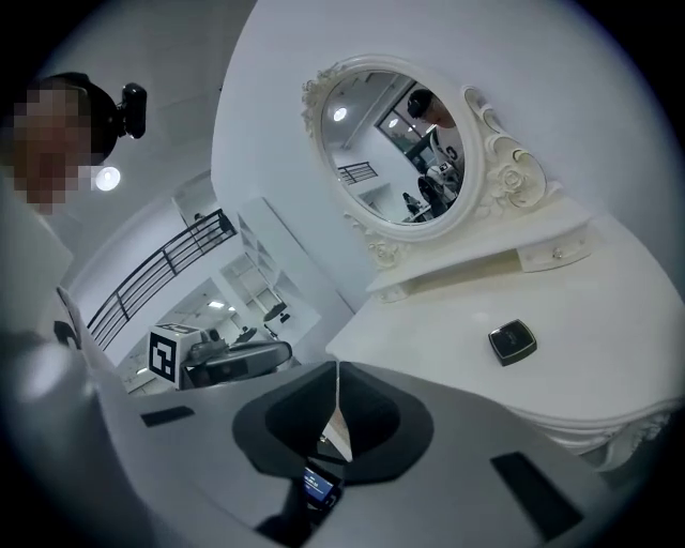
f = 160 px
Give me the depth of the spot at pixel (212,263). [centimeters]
272.8cm.
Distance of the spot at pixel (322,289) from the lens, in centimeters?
132.3cm.
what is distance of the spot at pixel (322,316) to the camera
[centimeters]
128.6cm.
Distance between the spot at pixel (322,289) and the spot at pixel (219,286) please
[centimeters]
258.1cm.
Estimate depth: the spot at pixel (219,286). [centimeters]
272.3cm.
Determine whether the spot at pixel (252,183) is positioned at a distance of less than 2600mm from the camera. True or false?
True.
